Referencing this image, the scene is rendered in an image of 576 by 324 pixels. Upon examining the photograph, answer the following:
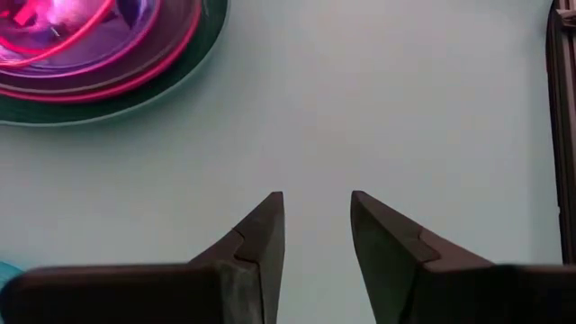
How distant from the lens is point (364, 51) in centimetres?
31.1

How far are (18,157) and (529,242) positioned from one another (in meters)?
0.434

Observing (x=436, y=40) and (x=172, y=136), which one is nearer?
(x=172, y=136)

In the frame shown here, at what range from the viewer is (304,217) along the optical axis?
242mm

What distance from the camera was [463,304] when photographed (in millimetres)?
47

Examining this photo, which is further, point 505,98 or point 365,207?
point 505,98

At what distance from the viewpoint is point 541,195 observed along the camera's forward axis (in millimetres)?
274

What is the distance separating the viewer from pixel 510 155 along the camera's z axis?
0.286 meters

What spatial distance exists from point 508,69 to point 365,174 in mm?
224

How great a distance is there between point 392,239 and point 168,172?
209 mm

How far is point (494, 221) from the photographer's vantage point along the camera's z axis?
26.0cm

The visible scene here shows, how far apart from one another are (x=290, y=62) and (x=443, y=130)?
0.165m

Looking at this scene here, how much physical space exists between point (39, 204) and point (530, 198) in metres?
0.418

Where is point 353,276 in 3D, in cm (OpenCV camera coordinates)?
(5.7, 9.0, 23.2)

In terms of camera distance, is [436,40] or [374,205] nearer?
[374,205]

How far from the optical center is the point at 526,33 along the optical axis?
1.154 feet

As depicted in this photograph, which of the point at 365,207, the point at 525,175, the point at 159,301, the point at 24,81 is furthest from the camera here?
the point at 525,175

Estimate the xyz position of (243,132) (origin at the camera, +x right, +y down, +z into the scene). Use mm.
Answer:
(-34, -27, 262)

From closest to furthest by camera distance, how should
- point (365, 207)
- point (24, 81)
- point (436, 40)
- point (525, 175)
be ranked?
point (365, 207), point (24, 81), point (525, 175), point (436, 40)

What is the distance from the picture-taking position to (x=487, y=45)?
1.103ft

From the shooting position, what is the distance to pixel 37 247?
0.210 metres

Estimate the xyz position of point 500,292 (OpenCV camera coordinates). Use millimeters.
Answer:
(30, 17, 39)

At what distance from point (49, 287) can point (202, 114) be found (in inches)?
9.39
